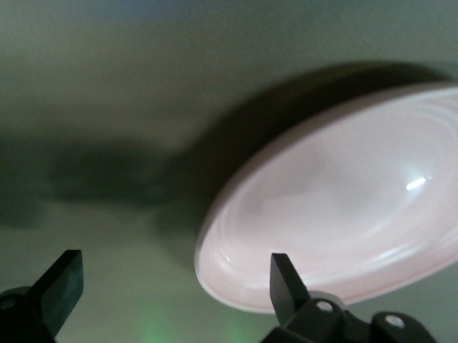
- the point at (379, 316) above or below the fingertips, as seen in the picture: Below.
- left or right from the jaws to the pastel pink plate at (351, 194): Right.
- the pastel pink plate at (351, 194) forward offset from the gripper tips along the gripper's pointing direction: 2.8 cm.
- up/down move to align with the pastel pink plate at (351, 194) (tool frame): 3.3 cm up.
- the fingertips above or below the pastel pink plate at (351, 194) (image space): Below.
